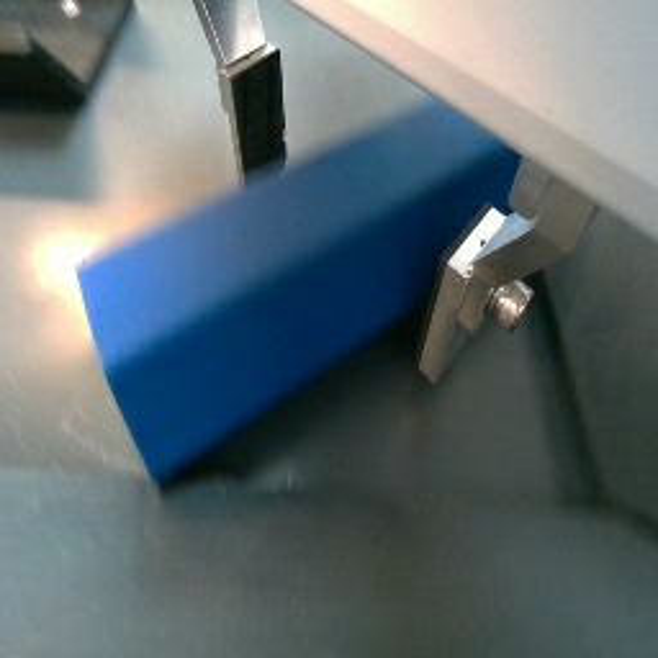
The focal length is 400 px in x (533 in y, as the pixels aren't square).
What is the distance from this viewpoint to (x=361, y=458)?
4.91 inches

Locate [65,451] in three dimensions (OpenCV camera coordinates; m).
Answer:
(-0.080, 0.029, 0.124)

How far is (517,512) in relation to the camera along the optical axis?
107 millimetres

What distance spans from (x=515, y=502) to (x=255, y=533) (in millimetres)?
78

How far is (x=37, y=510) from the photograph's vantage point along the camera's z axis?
0.312 feet

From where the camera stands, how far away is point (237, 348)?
0.328 ft

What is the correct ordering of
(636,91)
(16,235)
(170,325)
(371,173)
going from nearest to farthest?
(636,91) → (170,325) → (371,173) → (16,235)

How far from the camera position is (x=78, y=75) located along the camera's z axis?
7.84 inches

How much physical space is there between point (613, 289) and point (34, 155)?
0.777 ft

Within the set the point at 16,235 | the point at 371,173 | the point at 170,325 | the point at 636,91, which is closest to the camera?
the point at 636,91

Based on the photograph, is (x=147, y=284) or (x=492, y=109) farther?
(x=147, y=284)

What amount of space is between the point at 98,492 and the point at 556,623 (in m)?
0.106

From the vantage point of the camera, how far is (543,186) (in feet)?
0.301

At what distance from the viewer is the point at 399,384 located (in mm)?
136

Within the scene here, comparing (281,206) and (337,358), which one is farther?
(337,358)

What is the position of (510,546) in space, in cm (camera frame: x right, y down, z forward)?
(4.5, 3.9, 9.5)

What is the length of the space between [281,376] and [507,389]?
0.257 feet

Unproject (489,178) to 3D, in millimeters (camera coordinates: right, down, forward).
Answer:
(54, -36, 128)

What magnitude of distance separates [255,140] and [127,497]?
0.108 metres

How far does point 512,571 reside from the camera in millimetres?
87

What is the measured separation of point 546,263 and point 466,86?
4.4 cm

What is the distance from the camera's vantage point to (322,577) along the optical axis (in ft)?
0.273

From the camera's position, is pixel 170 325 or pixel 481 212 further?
pixel 481 212
